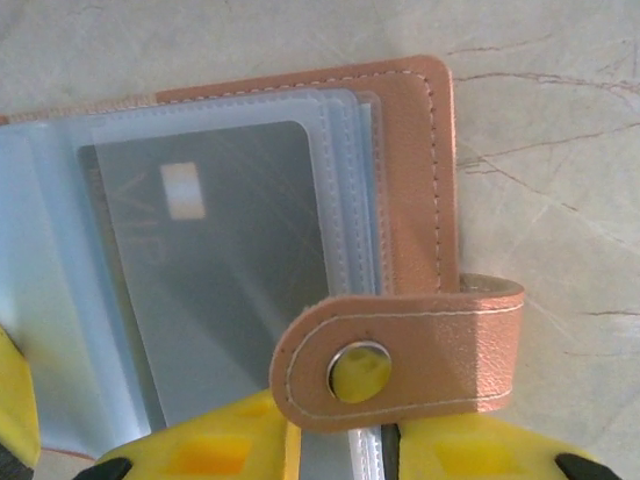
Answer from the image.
Looking through the camera, pixel <475, 180> is about 8.3 centimetres away.
The z-distance from the camera to the card holder located at <414, 177> is 8.3 centimetres.
The camera sees the grey credit card located at <227, 272> at a depth of 10.4 centimetres.
